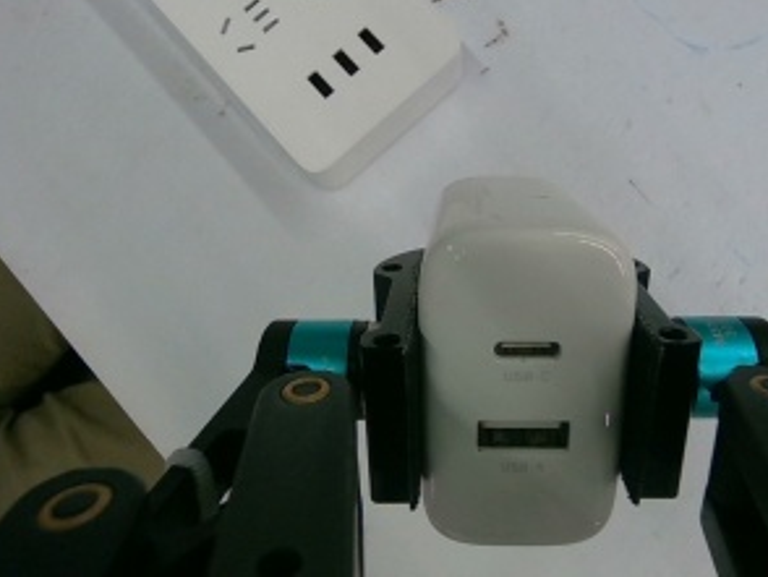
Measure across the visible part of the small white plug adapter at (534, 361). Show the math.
Real size ≈ 2.9 cm
Opposite edges: (427, 361), (625, 361)
Size in the image = 625 - 427 = 198 px
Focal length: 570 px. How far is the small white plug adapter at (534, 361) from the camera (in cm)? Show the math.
Distance = focal length * real size / size in the image = 570 * 2.9 / 198 = 8.3 cm
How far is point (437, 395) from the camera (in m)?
0.084
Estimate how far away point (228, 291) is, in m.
0.256
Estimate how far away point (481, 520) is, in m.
0.089
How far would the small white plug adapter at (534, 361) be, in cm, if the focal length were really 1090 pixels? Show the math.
Distance = focal length * real size / size in the image = 1090 * 2.9 / 198 = 16.0 cm
